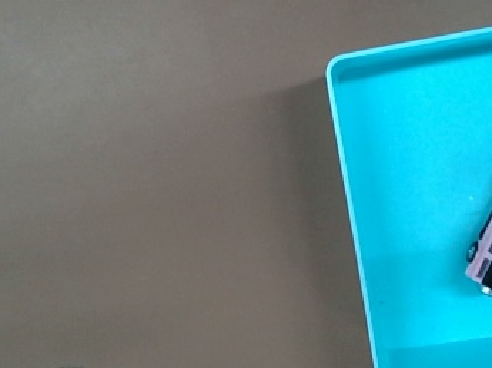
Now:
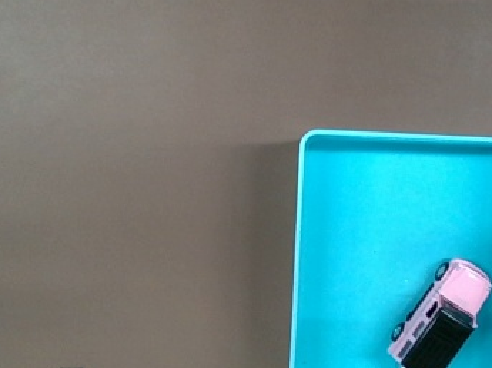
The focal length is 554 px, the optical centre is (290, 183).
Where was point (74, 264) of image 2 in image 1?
[131, 249]
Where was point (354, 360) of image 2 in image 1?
[432, 290]
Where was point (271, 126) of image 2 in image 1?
[295, 66]
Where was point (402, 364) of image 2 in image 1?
[484, 284]
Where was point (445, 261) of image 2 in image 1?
out of view
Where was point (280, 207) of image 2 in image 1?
[322, 148]
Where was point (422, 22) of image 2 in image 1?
out of view
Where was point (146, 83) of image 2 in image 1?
[158, 52]
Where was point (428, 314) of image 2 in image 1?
out of view
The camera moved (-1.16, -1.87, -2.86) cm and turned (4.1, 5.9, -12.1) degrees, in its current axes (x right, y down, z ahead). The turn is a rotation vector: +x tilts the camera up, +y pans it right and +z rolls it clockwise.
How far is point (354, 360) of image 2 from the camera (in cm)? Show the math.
Match in image 1: (432, 290)
Lens distortion: small
Without the rotation = (432, 290) rotated by (-4.1, -5.9, 12.1) degrees = (345, 351)
Parallax in x = 345 − 354 = -9 px, too small to triangulate
Depth ≈ 59.9 cm
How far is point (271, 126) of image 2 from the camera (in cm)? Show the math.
Match in image 1: (295, 66)
Lens distortion: small
Without the rotation = (295, 66) rotated by (-4.1, -5.9, 12.1) degrees = (259, 104)
Parallax in y = 104 − 126 = -22 px
Pixels from centre = 104 − 183 = -79 px
Depth = (focal length × move down − pixels from centre × move ahead) ÷ parallax = (554 × (-1.87) − (-79) × (-2.86)) ÷ (-22) = (-1035.98 − 225.94) ÷ (-22) = -1261.92 ÷ (-22) = 57.4 cm
